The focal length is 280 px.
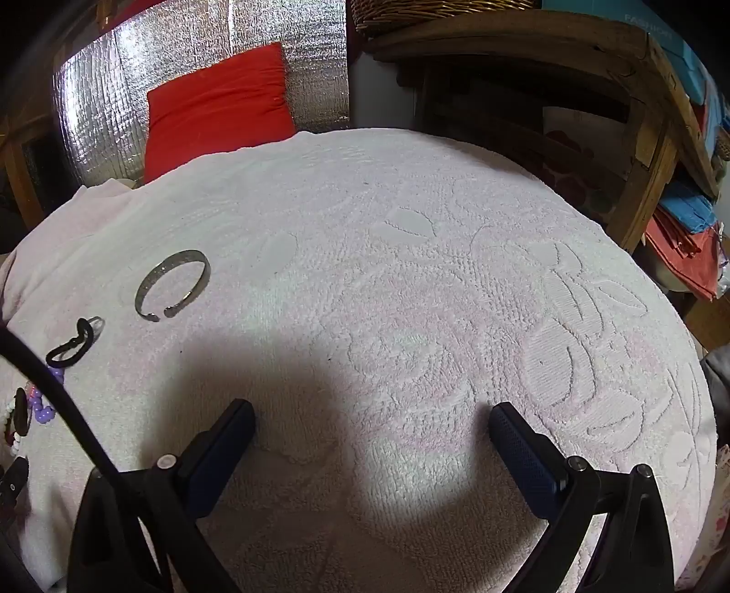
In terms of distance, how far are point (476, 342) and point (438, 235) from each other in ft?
0.294

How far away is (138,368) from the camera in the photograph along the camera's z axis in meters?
0.114

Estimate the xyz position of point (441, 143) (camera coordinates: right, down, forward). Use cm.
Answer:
(10.9, -26.9, 35.6)

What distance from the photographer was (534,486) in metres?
0.063

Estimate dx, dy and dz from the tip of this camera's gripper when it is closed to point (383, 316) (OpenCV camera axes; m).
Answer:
(0.006, -0.039, 0.008)

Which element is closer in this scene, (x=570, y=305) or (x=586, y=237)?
(x=570, y=305)

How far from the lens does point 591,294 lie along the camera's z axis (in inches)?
5.97

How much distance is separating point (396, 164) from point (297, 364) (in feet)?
0.845

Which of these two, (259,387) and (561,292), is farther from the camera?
(561,292)

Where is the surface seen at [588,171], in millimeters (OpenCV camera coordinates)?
(432, -294, 366)

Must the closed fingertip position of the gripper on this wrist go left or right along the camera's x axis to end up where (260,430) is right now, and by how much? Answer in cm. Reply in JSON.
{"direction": "left", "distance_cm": 4.4}

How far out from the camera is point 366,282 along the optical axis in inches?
6.02

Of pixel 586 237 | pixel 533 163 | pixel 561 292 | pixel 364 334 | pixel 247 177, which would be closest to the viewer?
pixel 364 334

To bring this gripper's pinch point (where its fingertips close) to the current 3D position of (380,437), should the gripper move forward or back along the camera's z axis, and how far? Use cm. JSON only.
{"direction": "back", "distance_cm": 3.0}

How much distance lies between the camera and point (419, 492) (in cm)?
8.5

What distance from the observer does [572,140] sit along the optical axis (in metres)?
0.377

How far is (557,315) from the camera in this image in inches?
5.43

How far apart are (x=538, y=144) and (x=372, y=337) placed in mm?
623

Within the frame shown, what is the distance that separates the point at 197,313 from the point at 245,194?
0.163 meters

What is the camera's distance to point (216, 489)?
68 mm

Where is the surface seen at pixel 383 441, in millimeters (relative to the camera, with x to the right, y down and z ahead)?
(5, 45, 98)

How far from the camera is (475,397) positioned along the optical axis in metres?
0.109

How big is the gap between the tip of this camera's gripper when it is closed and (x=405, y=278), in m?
0.068

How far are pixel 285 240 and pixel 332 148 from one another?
24.2 centimetres

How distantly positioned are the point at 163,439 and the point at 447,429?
123 millimetres

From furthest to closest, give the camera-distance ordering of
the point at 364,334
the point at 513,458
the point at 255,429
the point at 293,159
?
the point at 293,159
the point at 364,334
the point at 255,429
the point at 513,458

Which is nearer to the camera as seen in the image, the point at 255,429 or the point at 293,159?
the point at 255,429
